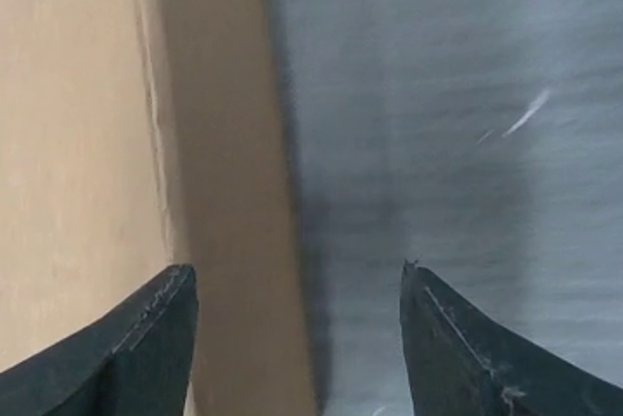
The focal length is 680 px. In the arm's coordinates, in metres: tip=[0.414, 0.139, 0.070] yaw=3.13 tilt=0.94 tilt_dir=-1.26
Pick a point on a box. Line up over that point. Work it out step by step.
Box: at (21, 113)
Where the gripper would land: (368, 255)
Gap right in the picture ≈ -0.071 m
Gap up in the picture ≈ 0.038 m
Picture right, in the arm's axes = (cos(yaw), sin(yaw)) = (cos(3.13), sin(3.13)) = (-1.000, 0.012)
Picture up, in the arm's axes = (-sin(yaw), cos(yaw)) = (-0.012, -1.000)
Move = gap right × picture right + gap up × picture up = -0.071 × (-1.000, 0.012) + 0.038 × (-0.012, -1.000) = (0.071, -0.039) m
New position = tip + move = (0.414, 0.139) + (0.071, -0.039) = (0.485, 0.100) m
Distance to move = √(0.071² + (-0.039)²) = 0.081 m
Lined up before moving (within 0.02 m)? 0.081 ≥ 0.02, so no
